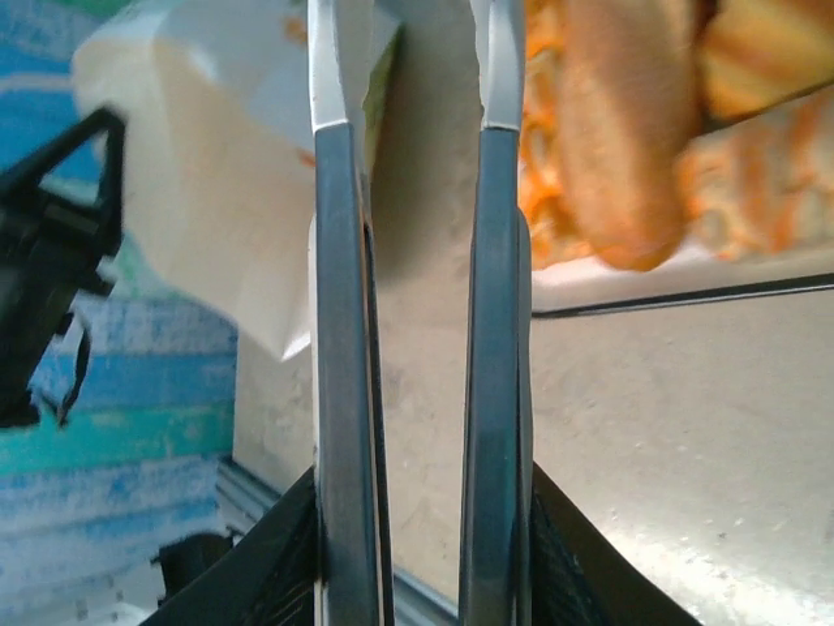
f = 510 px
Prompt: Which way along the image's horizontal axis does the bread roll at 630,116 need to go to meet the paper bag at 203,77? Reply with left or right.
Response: left

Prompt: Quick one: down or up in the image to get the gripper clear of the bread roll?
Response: down

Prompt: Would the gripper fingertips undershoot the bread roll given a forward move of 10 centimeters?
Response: yes

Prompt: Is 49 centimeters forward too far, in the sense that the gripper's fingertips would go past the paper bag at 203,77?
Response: yes

